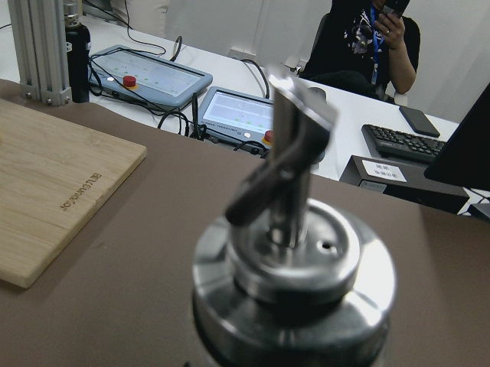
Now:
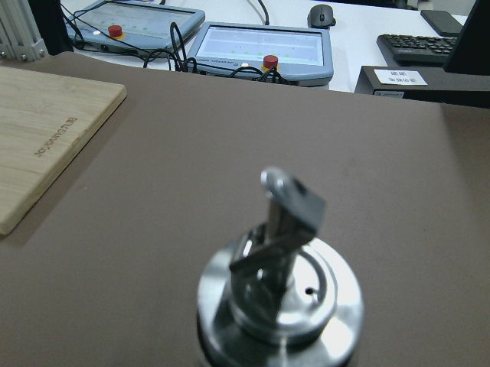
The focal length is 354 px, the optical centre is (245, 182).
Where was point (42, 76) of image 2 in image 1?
[68, 125]
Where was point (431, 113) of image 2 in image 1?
[412, 214]
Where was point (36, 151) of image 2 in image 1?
[61, 204]
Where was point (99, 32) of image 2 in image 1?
[112, 79]
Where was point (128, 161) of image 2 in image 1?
[146, 225]
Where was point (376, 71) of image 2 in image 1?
[364, 162]
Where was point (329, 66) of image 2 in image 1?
hidden
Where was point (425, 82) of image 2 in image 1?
[404, 179]
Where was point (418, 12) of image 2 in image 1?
[397, 107]
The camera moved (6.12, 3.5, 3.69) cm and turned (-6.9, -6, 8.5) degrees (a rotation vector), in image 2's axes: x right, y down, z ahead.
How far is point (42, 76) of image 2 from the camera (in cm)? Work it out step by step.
In image 1: (68, 125)
Lens distortion: small
Without the rotation = (68, 125) rotated by (6.9, 6, -8.5) degrees = (100, 108)
Disparity in x = 100 - 42 = 58 px
Pixels from centre = 100 - 245 = -145 px
Depth = (focal length · move right - pixels from centre · move ahead) / disparity = (354 · 6.12 - (-145) · 3.69) / 58 = (2166.48 - (-535.05)) / 58 = 2701.53 / 58 = 46.6 cm
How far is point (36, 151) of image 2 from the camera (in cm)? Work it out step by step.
In image 1: (61, 204)
Lens distortion: small
Without the rotation = (61, 204) rotated by (6.9, 6, -8.5) degrees = (108, 184)
Disparity in x = 108 - 36 = 72 px
Pixels from centre = 108 - 245 = -137 px
Depth = (focal length · move right - pixels from centre · move ahead) / disparity = (354 · 6.12 - (-137) · 3.69) / 72 = (2166.48 - (-505.53)) / 72 = 2672.01 / 72 = 37.1 cm
